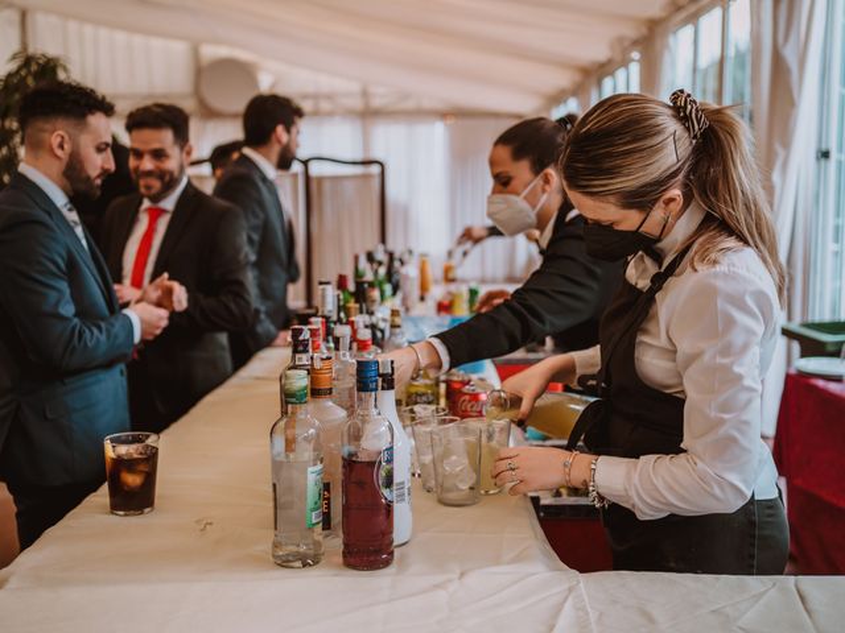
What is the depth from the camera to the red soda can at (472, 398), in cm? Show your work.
Opposite edges: (474, 383), (465, 418)
Physical span across the view ≈ 7.8 cm
Span in the image = √((474 - 465)² + (418 - 383)²) = 36 px
Focal length ≈ 780 px
Distance = focal length × physical span / span in the image = 780 × 7.8 / 36 = 169.0 cm
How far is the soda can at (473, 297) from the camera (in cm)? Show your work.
Opposite edges: (473, 284), (473, 314)
Physical span across the view ≈ 15.9 cm
Span in the image = 314 - 284 = 30 px
Distance = focal length × physical span / span in the image = 780 × 15.9 / 30 = 413.4 cm
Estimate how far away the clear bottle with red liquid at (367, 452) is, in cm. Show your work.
Opposite edges: (368, 358), (367, 570)
Physical span across the view ≈ 31.2 cm
Span in the image = √((368 - 367)² + (570 - 358)²) = 212 px
Distance = focal length × physical span / span in the image = 780 × 31.2 / 212 = 114.8 cm
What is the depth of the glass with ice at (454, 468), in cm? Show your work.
Opposite edges: (457, 420), (456, 506)
Physical span across the view ≈ 16.3 cm
Span in the image = √((457 - 456)² + (506 - 420)²) = 86 px
Distance = focal length × physical span / span in the image = 780 × 16.3 / 86 = 147.8 cm
